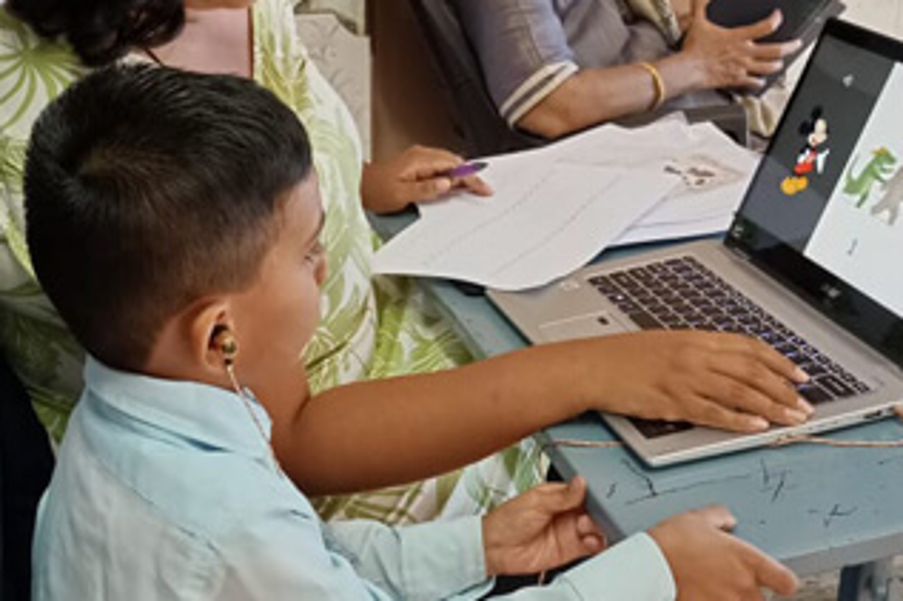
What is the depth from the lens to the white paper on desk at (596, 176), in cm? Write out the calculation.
Edge pixels: (388, 242), (745, 189)
Actual size parallel to the image plane ~ 40.4 cm
Apparent size = sqrt((745 - 388)**2 + (242 - 189)**2) = 361 px
Focal length ~ 1260 px
Distance from the camera = focal length * actual size / apparent size = 1260 * 40.4 / 361 = 141.0 cm
